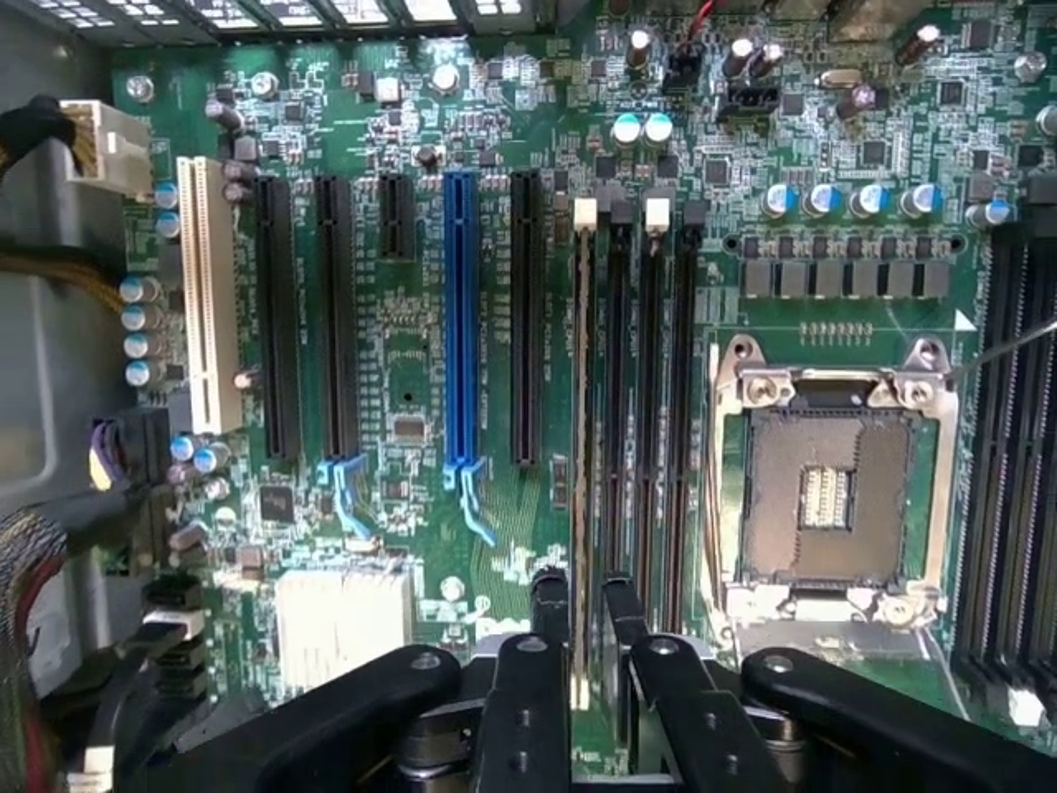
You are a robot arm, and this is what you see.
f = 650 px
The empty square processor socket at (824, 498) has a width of 4.9 cm.
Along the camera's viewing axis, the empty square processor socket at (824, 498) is 20.5 cm out.
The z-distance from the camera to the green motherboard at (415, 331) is 21.2 cm.
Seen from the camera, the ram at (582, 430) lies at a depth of 20.7 cm.
